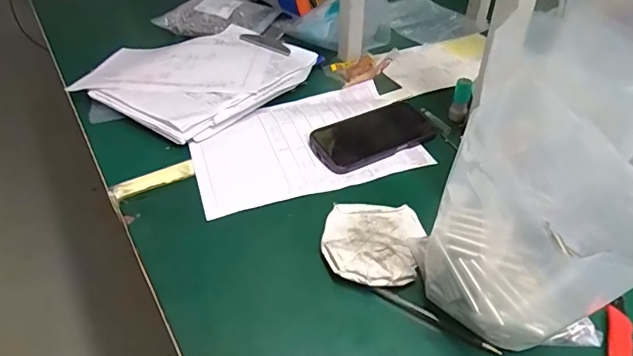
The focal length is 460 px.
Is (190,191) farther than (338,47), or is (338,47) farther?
(338,47)

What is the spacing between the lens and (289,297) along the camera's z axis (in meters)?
0.427

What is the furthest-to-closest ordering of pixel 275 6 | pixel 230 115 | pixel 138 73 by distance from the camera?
1. pixel 275 6
2. pixel 138 73
3. pixel 230 115

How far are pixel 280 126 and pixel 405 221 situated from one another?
238 millimetres

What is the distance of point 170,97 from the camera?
26.78 inches

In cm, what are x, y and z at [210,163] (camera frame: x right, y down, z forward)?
(-14.7, -2.0, 63.6)

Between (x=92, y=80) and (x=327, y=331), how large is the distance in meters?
0.583

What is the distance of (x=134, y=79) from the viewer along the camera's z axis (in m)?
0.727

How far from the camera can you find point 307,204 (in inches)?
20.68

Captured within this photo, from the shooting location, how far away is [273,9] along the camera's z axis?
3.405 ft

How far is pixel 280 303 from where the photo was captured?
0.423 metres

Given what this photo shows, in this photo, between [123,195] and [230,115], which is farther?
[230,115]

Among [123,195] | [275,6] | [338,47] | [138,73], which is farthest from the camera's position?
[275,6]

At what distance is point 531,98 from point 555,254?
0.152 metres

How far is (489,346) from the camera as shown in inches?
15.50

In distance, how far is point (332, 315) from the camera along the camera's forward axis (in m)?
0.412

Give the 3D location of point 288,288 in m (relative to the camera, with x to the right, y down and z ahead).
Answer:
(-0.027, 0.104, 0.433)

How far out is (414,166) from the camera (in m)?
0.586

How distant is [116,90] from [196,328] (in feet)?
1.452

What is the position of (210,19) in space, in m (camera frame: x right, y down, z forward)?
(-0.213, -0.317, 0.922)

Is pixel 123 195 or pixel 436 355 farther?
pixel 123 195

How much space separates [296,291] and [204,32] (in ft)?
2.130

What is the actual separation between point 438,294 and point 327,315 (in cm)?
9.9
